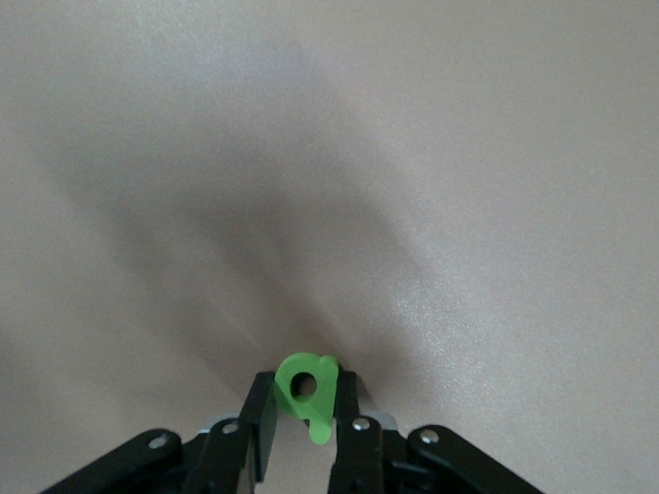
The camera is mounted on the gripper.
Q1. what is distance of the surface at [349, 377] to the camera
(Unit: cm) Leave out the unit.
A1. 15.2

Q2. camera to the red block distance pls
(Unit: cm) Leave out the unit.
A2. not in frame

